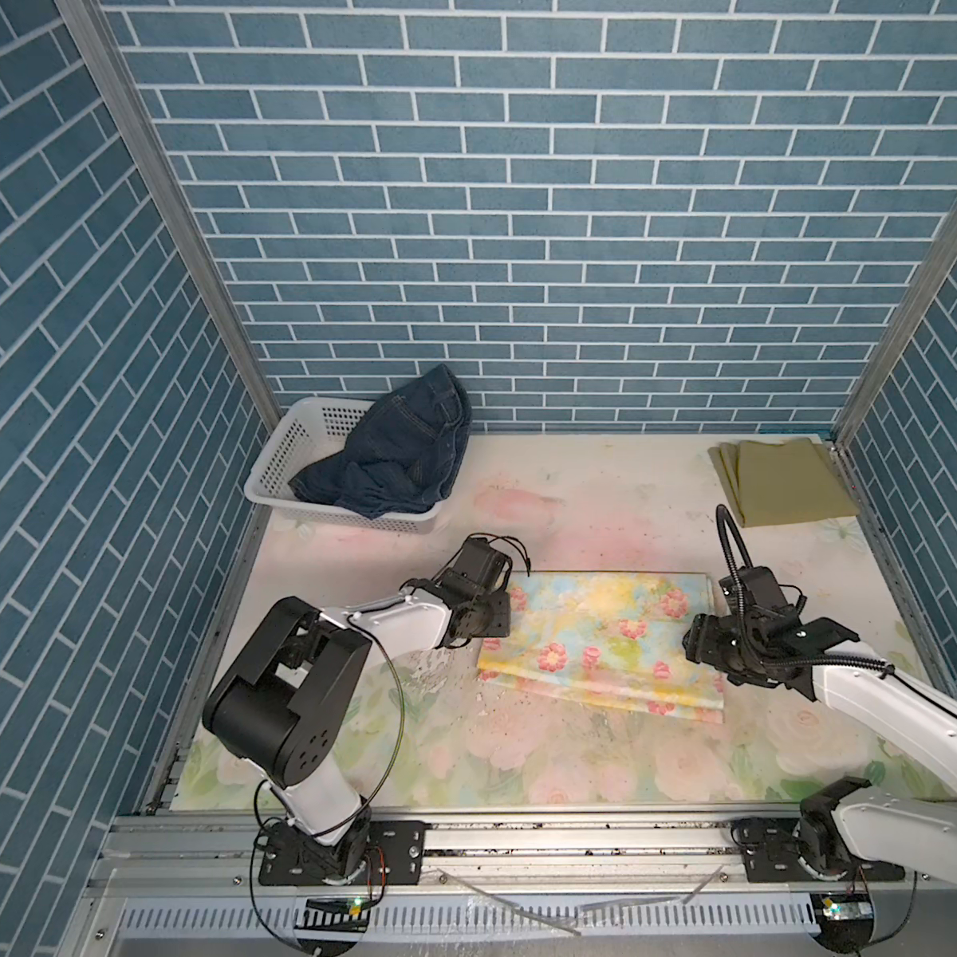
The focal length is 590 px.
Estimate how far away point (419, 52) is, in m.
0.754
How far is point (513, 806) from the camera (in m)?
0.799
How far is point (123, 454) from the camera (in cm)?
79.6
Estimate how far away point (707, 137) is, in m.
0.833
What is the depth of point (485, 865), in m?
0.746
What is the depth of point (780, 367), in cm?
115.6
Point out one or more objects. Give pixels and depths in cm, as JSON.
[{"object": "olive green skirt", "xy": [797, 480], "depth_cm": 114.1}, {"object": "blue denim skirt", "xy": [409, 447], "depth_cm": 116.2}, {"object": "aluminium front mounting rail", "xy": [485, 888], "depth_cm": 73.3}, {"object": "white plastic laundry basket", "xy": [313, 424], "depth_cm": 117.0}]
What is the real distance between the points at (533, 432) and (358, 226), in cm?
53.5
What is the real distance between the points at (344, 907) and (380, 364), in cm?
86.8
